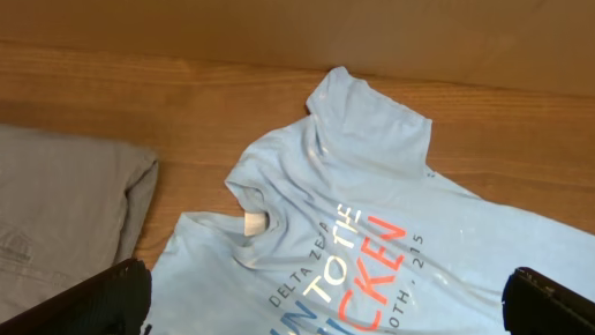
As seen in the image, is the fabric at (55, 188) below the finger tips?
no
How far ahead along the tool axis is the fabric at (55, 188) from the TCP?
25.7 centimeters
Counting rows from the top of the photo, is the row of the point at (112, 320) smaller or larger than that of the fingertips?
larger
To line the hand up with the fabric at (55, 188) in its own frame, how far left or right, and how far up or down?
28.6 centimeters to the left, 13.6 centimeters down
